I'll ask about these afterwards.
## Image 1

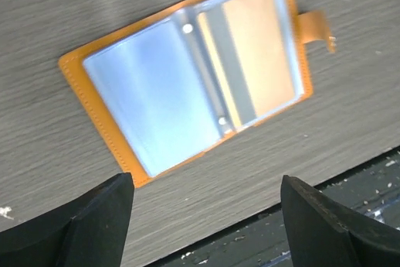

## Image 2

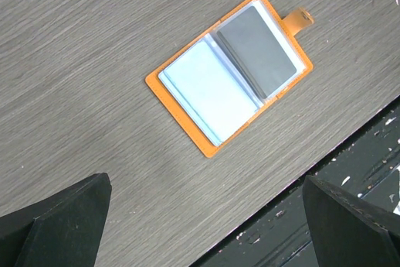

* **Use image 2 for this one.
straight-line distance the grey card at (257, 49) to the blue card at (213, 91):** 65 millimeters
